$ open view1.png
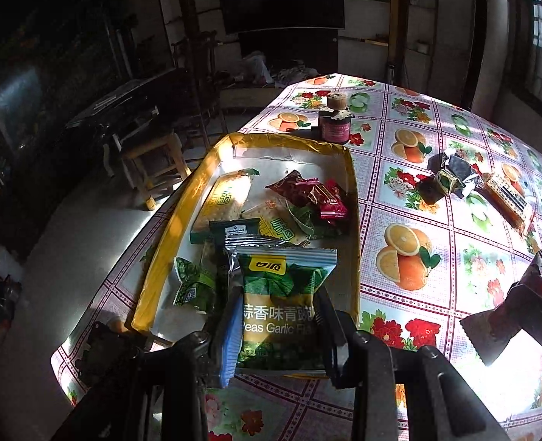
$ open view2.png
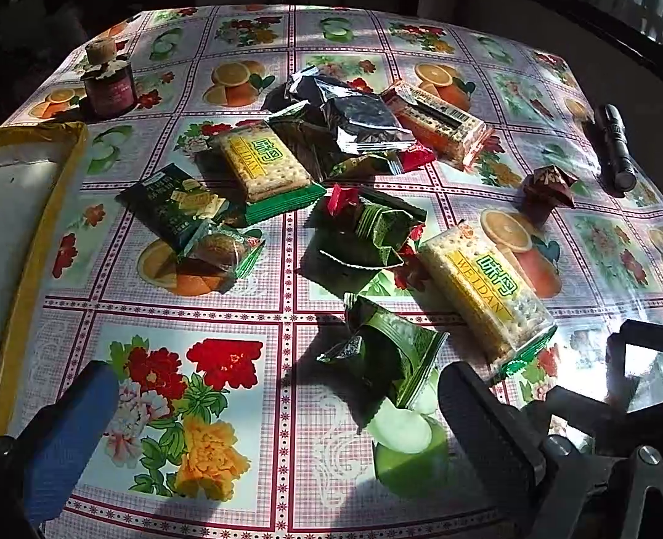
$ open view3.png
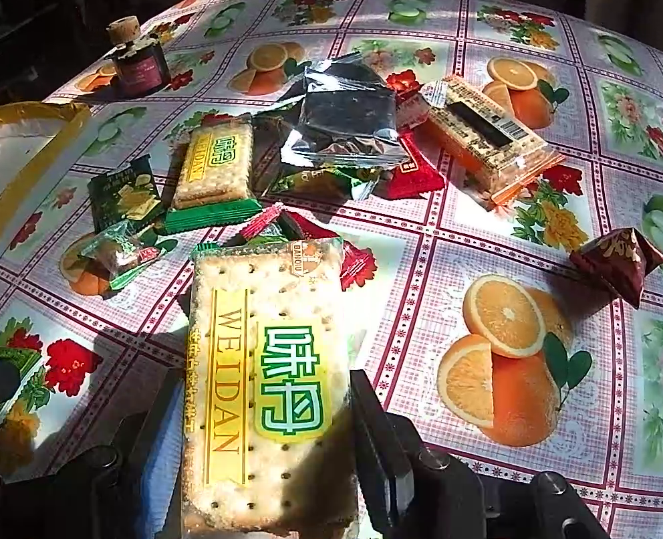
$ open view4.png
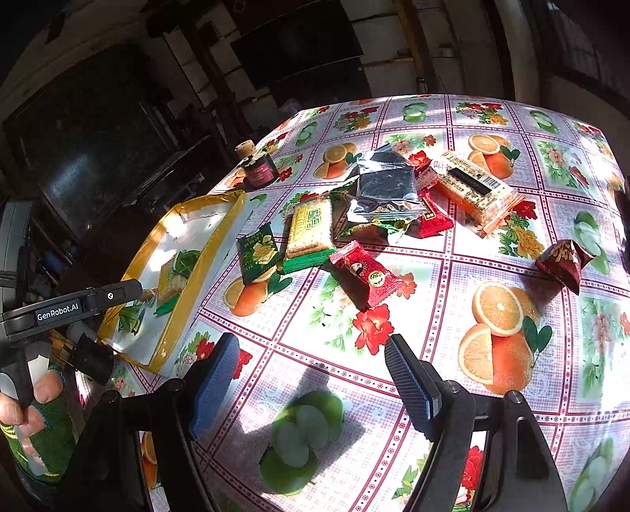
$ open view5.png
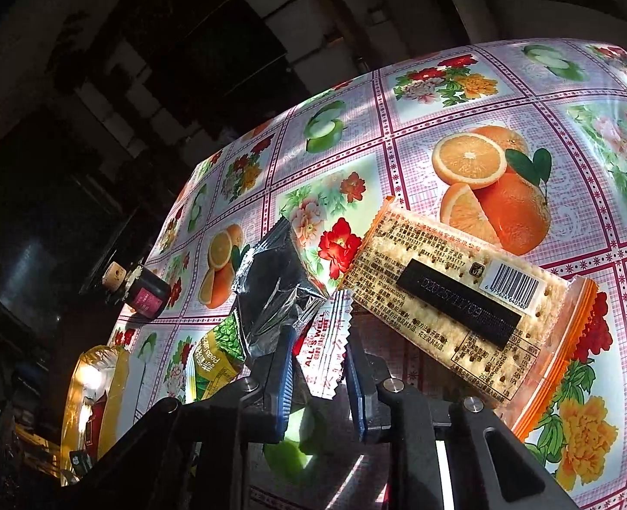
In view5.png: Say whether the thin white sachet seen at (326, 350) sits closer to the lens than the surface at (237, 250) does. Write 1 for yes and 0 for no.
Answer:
1
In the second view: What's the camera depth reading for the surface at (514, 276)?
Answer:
around 23.1 centimetres
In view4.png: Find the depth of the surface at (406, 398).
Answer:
around 8.2 centimetres
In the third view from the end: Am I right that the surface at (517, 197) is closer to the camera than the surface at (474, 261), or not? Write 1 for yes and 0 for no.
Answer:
0
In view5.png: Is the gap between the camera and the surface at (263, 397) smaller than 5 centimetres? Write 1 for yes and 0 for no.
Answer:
0
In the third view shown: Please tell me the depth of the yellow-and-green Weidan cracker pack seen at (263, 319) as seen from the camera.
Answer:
around 11.9 centimetres
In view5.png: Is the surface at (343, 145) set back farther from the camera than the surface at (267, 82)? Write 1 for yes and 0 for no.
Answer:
0
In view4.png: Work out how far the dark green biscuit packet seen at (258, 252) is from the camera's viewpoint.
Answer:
around 28.5 centimetres
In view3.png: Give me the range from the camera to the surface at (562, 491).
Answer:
around 6.8 centimetres
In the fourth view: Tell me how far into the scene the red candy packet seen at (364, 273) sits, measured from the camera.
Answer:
around 19.6 centimetres
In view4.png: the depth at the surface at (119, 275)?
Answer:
around 223.5 centimetres
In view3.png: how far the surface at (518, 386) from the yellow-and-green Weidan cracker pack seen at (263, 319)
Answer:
around 13.0 centimetres
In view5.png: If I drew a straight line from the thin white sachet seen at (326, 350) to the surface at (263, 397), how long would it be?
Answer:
around 3.9 centimetres
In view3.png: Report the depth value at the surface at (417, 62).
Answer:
around 34.2 centimetres
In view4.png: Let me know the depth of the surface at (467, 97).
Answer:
around 30.0 centimetres
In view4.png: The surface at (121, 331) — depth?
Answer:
around 29.4 centimetres
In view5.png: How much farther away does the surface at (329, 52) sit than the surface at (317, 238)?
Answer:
around 142.5 centimetres
